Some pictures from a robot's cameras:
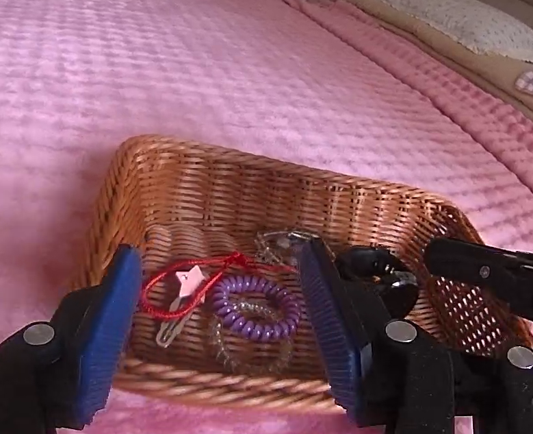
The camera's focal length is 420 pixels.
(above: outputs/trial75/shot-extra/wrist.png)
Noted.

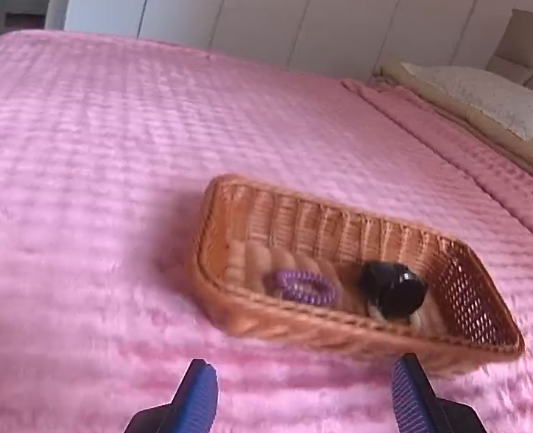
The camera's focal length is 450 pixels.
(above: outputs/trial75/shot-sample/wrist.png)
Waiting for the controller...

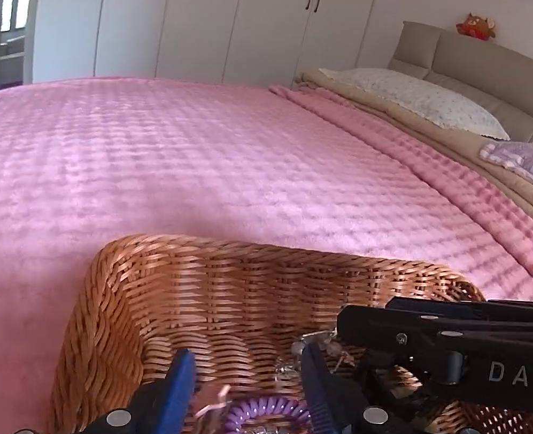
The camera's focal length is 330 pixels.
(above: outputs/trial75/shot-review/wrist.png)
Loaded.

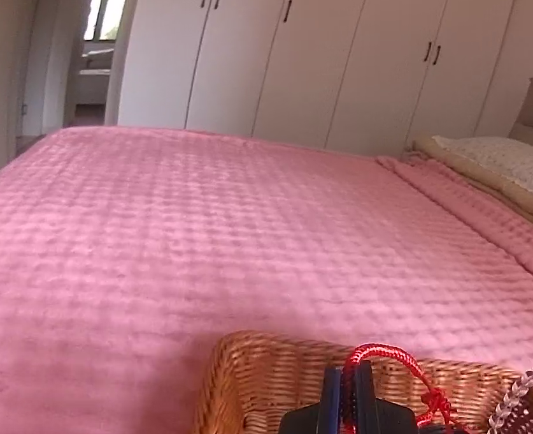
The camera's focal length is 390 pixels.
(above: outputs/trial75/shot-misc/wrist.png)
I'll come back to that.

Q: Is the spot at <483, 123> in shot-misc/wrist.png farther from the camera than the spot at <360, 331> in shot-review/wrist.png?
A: Yes
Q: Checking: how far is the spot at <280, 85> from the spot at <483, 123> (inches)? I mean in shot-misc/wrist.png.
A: 51.0 inches
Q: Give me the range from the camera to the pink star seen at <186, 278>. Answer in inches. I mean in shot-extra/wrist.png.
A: 9.7 inches
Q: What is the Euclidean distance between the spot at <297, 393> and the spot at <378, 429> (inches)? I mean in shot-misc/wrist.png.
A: 9.3 inches
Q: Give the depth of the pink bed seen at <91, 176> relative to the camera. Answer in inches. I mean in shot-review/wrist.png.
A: 14.0 inches
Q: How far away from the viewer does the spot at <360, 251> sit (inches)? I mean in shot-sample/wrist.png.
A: 18.3 inches
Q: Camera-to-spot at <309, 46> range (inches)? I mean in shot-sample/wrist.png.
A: 85.8 inches
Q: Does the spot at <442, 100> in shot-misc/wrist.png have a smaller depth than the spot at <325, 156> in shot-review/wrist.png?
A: No
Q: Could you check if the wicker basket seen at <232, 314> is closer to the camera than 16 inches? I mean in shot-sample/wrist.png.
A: Yes
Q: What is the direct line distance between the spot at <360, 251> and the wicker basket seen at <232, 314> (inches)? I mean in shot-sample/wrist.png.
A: 7.8 inches
